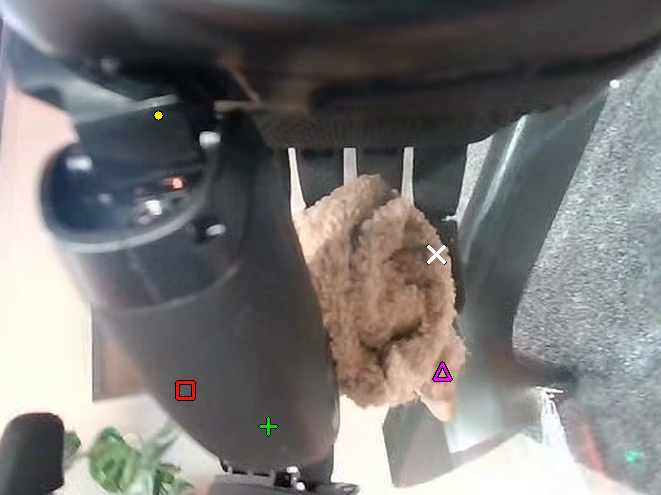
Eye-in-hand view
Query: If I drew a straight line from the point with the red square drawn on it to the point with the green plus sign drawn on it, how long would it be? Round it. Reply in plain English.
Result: approx 0.02 meters
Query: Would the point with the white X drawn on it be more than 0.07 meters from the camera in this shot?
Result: yes
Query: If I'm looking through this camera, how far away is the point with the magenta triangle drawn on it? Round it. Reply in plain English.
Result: Looks like 0.10 meters.
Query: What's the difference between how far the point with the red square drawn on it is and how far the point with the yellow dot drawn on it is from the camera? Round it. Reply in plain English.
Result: It's 0.02 meters deeper.
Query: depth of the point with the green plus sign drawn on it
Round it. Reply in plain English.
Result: The camera is 0.09 meters from the point with the green plus sign drawn on it.
